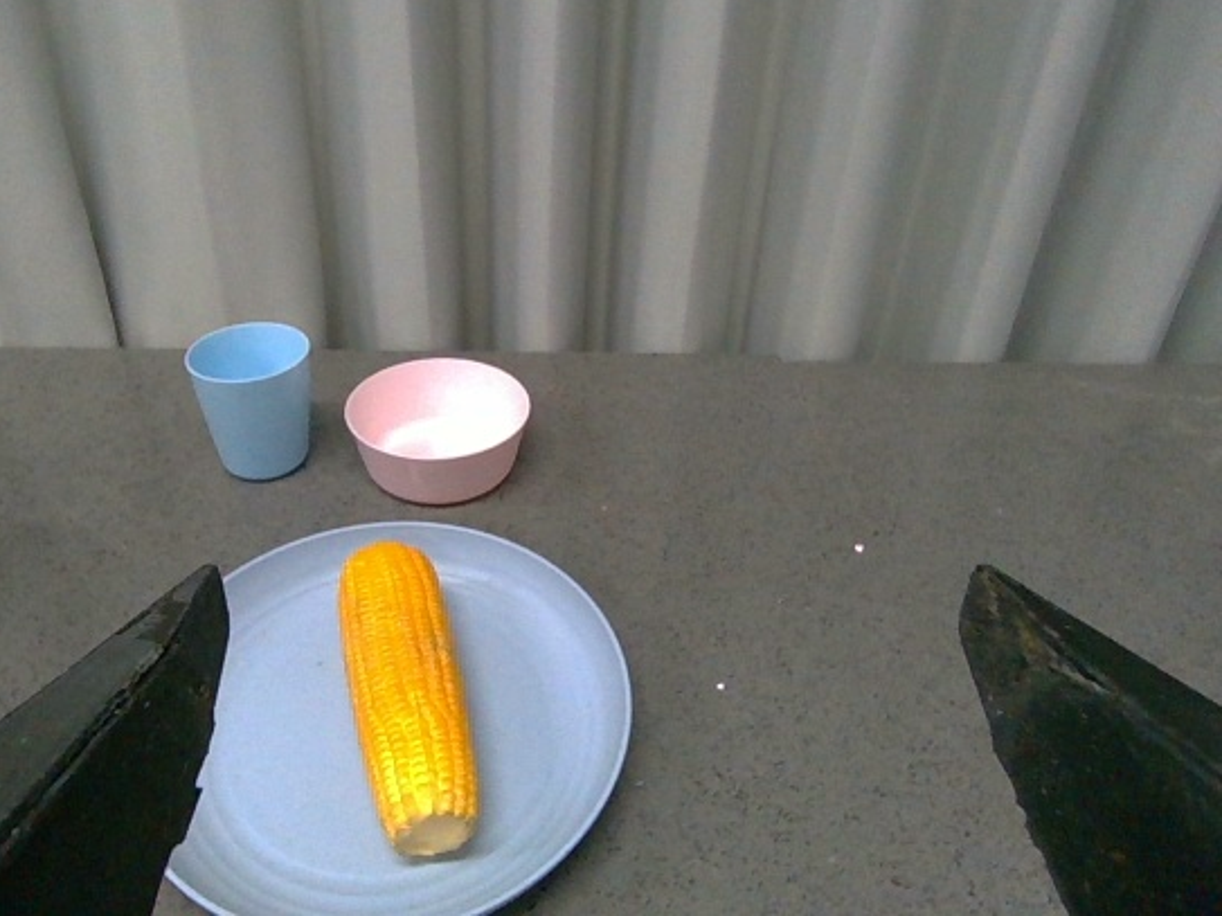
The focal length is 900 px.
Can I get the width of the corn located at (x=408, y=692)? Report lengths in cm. My estimate is 4.7 centimeters.
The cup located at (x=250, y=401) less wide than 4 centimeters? Nope
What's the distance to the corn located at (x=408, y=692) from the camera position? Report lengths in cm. Depth: 37.7 centimeters.
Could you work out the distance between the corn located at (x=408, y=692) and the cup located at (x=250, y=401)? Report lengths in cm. ~23.2 centimeters
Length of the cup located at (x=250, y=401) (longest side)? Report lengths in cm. I'd say 10.6 centimeters.
